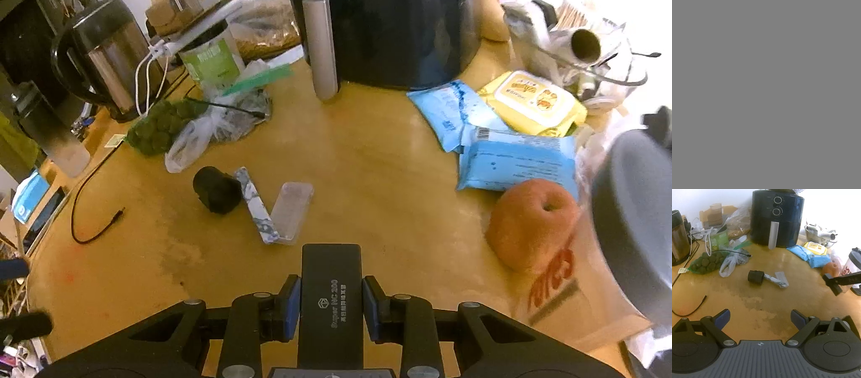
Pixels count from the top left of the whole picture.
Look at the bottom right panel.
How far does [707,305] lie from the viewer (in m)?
0.290

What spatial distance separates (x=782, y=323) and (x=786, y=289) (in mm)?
124

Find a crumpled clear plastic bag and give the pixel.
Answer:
(727,265)

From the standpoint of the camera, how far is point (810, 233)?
1.684 feet

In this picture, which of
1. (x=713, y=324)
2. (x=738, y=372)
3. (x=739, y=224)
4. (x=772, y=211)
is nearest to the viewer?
(x=738, y=372)

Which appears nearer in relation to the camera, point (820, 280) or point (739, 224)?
point (820, 280)

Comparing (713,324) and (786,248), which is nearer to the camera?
(713,324)

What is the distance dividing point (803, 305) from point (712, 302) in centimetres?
28.8

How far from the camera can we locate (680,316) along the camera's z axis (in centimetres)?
24.9

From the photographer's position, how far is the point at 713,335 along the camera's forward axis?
0.064 meters

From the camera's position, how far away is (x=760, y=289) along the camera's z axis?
1.154 ft

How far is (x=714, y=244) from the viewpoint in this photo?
43.3cm

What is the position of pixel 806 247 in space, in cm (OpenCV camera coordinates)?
(21.5, -19.1, 52.6)

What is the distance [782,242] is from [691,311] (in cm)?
48.9

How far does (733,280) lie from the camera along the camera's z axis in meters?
0.366

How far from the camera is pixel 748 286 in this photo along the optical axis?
0.354 meters

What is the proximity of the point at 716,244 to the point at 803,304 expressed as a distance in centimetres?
43.3

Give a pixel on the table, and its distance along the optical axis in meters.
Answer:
(776, 270), 0.419 meters

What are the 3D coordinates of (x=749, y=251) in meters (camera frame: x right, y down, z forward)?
(-0.076, -0.149, 0.486)
